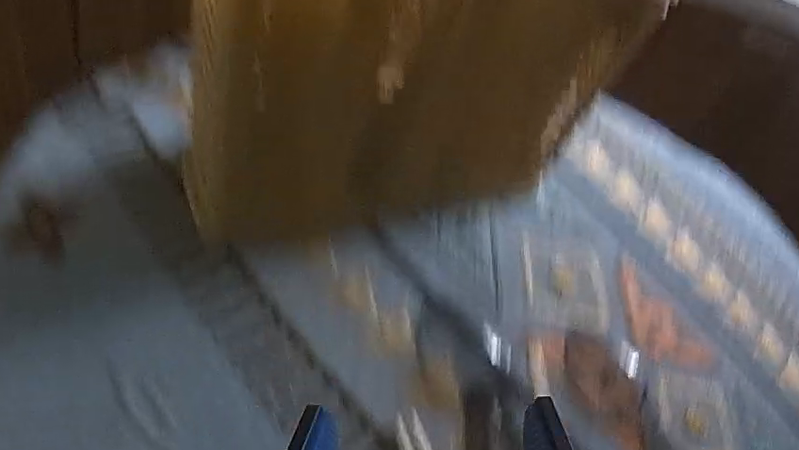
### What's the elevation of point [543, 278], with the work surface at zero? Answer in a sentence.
It's 0.000 m up.

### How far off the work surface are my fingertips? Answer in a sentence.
I'd estimate 0.086 m.

